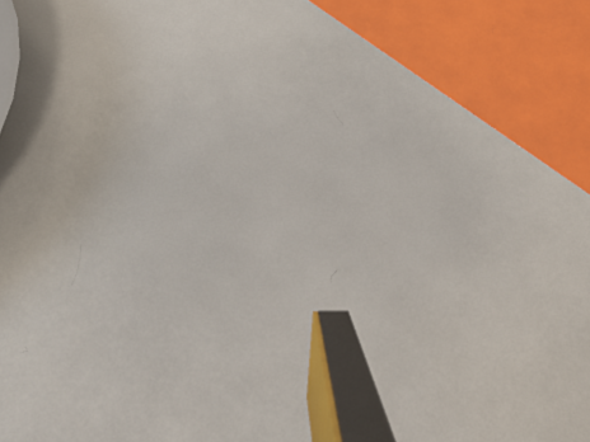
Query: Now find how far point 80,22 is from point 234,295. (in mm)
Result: about 140 millimetres
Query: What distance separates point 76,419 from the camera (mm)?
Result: about 161 millimetres
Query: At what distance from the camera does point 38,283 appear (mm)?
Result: about 177 millimetres
